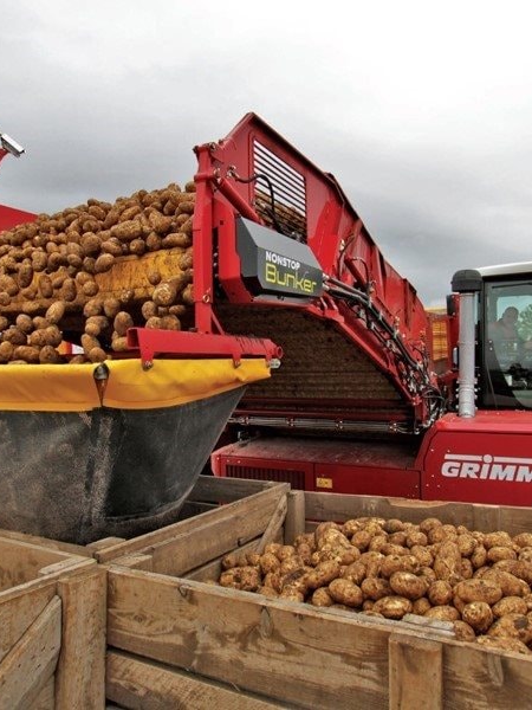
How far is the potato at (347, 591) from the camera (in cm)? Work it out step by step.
Edge pixels: (329, 593), (362, 593)
True span: about 13.3 cm
Span in the image = 362 - 329 = 33 px
Focal length: about 590 px
Depth = focal length * true span / span in the image = 590 * 13.3 / 33 = 237.8 cm
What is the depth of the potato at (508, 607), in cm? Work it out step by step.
Edge pixels: (492, 610), (527, 604)
True span: about 12.9 cm
Span in the image = sqrt((527 - 492)^2 + (610 - 604)^2) = 36 px
Depth = focal length * true span / span in the image = 590 * 12.9 / 36 = 211.4 cm
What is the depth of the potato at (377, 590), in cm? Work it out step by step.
Edge pixels: (360, 589), (390, 589)
True span: about 11.7 cm
Span in the image = 390 - 360 = 30 px
Depth = focal length * true span / span in the image = 590 * 11.7 / 30 = 230.1 cm
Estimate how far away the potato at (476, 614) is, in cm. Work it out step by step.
Edge pixels: (459, 616), (494, 616)
True span: about 12.1 cm
Span in the image = 494 - 459 = 35 px
Depth = focal length * true span / span in the image = 590 * 12.1 / 35 = 204.0 cm
